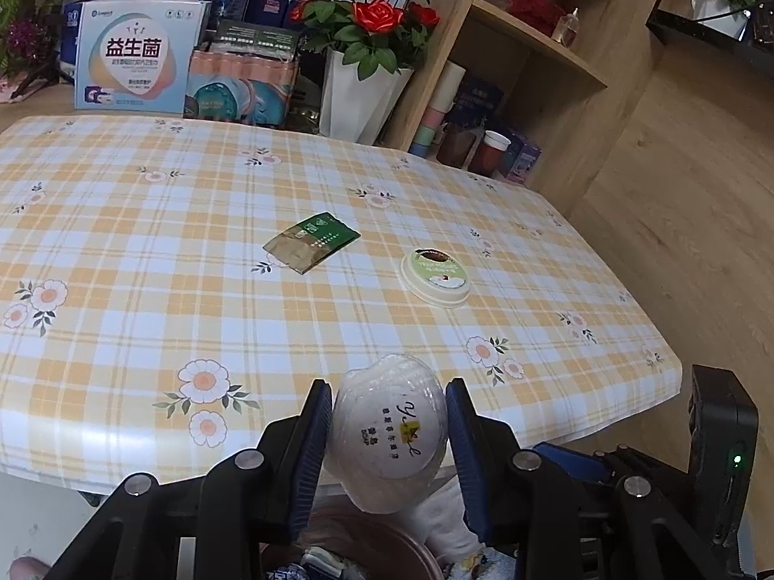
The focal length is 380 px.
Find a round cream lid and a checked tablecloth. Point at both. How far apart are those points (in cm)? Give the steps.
Round cream lid: pixel (435, 277), depth ~ 41.5 cm
Checked tablecloth: pixel (140, 263), depth ~ 30.3 cm
Gap in the image plane ~ 28.3 cm
Depth gap = 41.5 - 30.3 = 11.2 cm
Distance = sqrt(gap in the image plane**2 + depth gap**2) = sqrt(28.3**2 + 11.2**2) = 30.4 cm
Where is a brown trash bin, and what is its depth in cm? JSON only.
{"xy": [425, 578], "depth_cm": 39.4}
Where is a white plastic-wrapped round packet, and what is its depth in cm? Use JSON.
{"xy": [388, 429], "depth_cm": 11.2}
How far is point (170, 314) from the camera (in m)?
0.28
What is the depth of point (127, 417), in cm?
20.5
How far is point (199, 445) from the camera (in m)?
0.22
